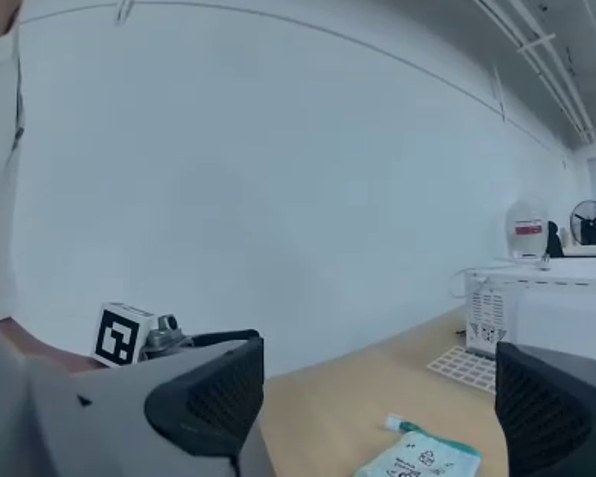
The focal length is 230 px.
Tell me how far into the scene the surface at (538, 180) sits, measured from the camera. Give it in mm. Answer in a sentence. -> The surface at (538, 180) is at a depth of 1554 mm.
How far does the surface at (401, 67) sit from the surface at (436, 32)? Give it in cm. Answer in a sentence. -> Taking depth into account, the surface at (436, 32) and the surface at (401, 67) are 73.4 cm apart.
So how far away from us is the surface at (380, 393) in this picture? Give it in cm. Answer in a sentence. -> Measured from the camera, the surface at (380, 393) is 48.3 cm away.
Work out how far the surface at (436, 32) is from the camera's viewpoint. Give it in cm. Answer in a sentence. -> The surface at (436, 32) sits 115.5 cm from the camera.
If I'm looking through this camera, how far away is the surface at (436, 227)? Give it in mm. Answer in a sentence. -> The surface at (436, 227) lies at roughly 1046 mm from the camera.
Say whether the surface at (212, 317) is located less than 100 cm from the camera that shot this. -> yes
